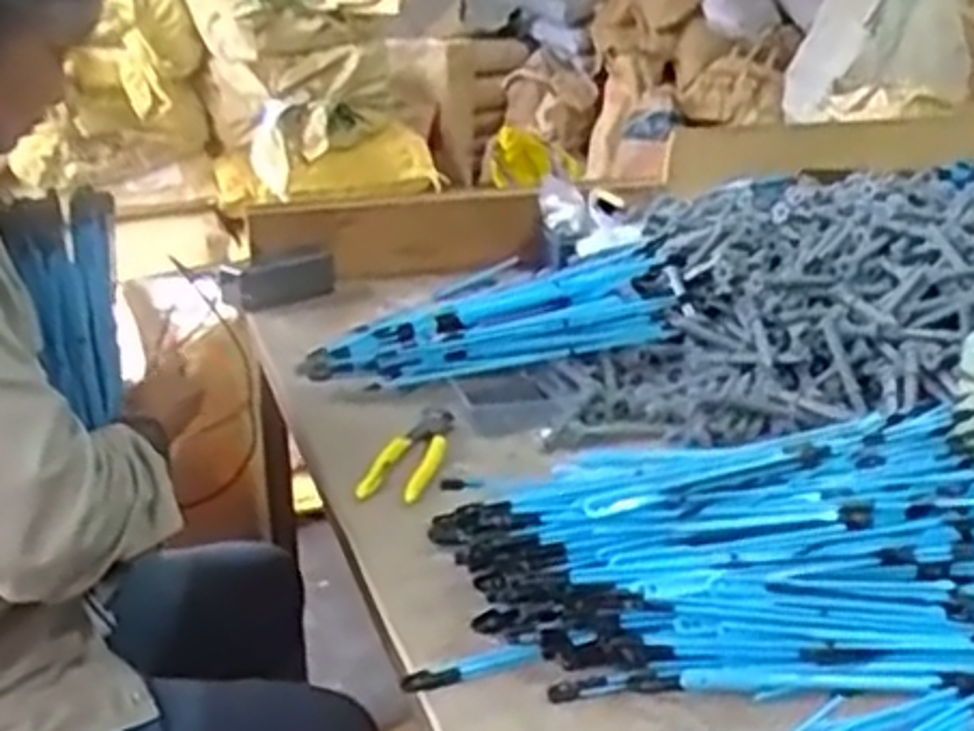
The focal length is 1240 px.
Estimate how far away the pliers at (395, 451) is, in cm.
100.7
